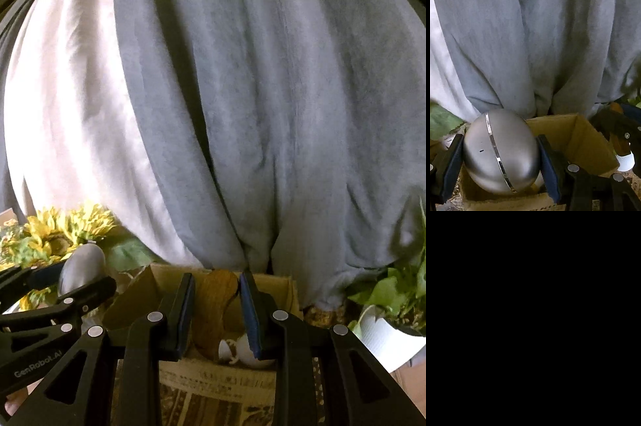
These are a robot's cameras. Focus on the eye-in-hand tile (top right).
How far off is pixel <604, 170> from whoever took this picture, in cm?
Approximately 24.8 cm.

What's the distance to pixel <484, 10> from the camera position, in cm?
Approximately 18.8 cm.

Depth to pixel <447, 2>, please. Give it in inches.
Approximately 7.8 in.

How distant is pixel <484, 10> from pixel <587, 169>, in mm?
Approximately 337 mm.

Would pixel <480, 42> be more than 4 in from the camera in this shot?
Yes.

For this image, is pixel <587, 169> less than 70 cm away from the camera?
Yes.

